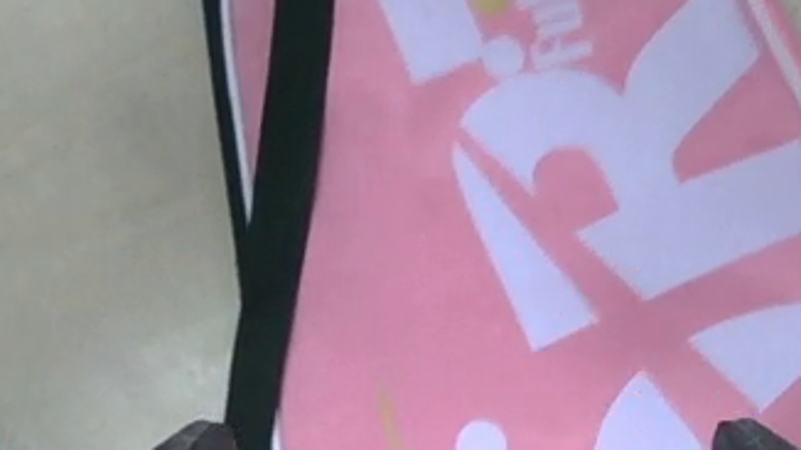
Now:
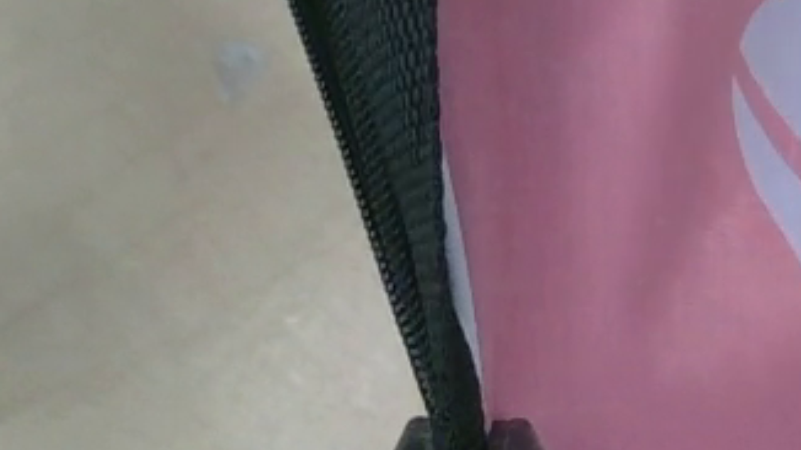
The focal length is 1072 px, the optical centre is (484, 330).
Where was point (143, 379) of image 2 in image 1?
[104, 235]
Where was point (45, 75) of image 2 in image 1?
out of view
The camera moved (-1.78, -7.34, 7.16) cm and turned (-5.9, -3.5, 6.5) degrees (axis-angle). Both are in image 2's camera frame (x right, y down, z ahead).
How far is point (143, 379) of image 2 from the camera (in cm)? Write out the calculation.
Match in image 1: (104, 235)
Lens distortion: small
With the camera's turn undone = (104, 235) rotated by (5.9, 3.5, -6.5) degrees = (158, 166)
Parallax in y = 166 - 379 = -213 px
Pixels from centre = 166 - 330 = -164 px
Depth = (focal length * move down - pixels from centre * move ahead) / parallax = (1072 * (-7.34) - (-164) * 7.16) / (-213) = (-7868.48 - (-1174.24)) / (-213) = -6694.24 / (-213) = 31.4 cm
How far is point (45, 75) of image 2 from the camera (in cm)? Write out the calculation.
Match in image 1: out of view, so can't triangulate
Depth by eye ~ 31.4 cm
